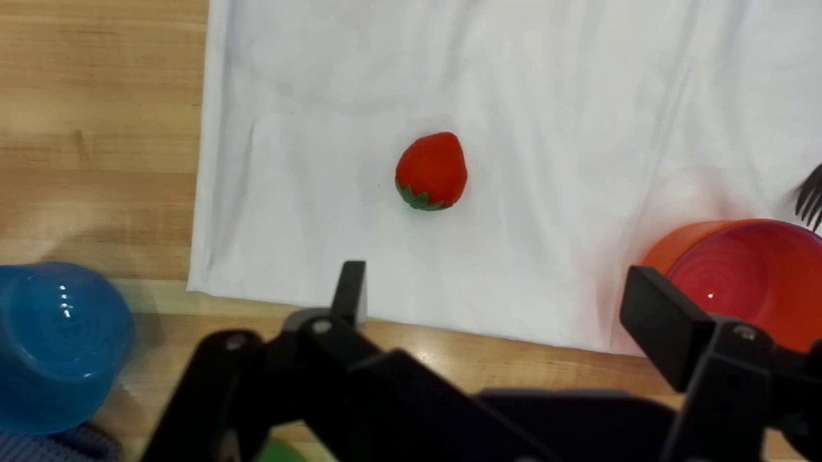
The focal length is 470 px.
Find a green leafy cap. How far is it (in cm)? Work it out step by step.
Pixel: (419, 200)
Endpoints: (397, 190), (440, 209)
Span in pixels = √((440 − 397)² + (209 − 190)²) = 47 px
Physical span ≈ 3.0 cm
Distance from the camera = focal length × physical span ÷ span in pixels = 470 × 3.0 ÷ 47 = 30.0 cm
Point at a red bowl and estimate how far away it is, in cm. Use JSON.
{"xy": [719, 283], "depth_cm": 33.8}
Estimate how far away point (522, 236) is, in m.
0.332
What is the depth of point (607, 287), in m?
0.341
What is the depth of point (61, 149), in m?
0.322
